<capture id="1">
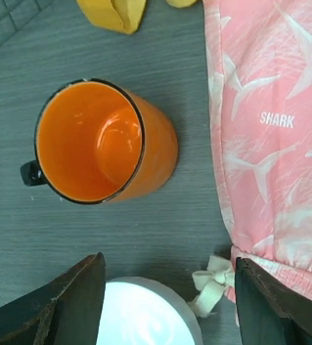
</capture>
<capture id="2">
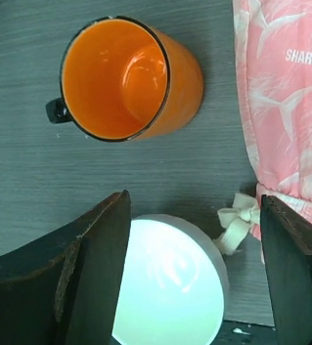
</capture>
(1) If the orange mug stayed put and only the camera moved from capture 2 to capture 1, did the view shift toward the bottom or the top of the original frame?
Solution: the top
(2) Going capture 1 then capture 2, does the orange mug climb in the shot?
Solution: yes
